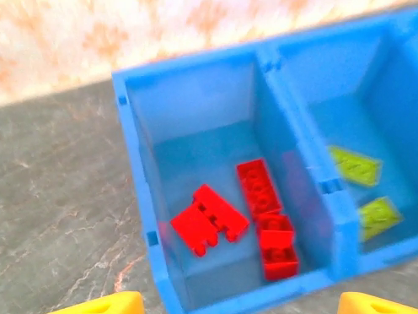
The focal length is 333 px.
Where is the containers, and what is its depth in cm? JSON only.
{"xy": [139, 176], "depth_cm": 26.7}
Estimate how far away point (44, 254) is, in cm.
34.9
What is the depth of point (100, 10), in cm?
40.3
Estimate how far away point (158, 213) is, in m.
0.279
